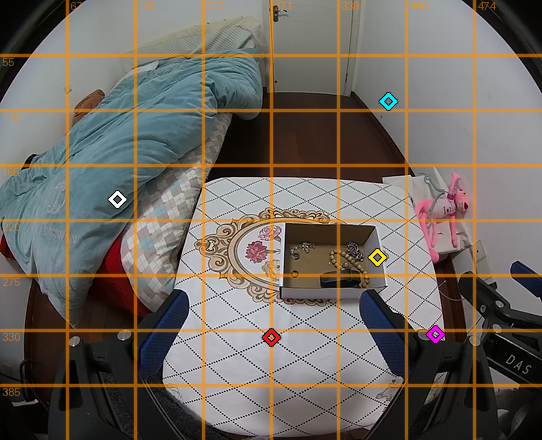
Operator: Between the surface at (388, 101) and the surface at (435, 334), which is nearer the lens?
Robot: The surface at (435, 334).
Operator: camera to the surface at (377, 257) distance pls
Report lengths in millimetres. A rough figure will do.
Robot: 333 millimeters.
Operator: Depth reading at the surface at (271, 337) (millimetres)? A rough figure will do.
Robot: 320 millimeters.
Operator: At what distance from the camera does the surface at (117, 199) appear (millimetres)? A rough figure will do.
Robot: 345 millimeters.
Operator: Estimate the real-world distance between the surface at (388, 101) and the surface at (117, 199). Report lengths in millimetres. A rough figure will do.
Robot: 1710 millimeters.
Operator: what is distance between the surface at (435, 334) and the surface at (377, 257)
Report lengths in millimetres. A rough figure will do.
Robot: 225 millimeters.
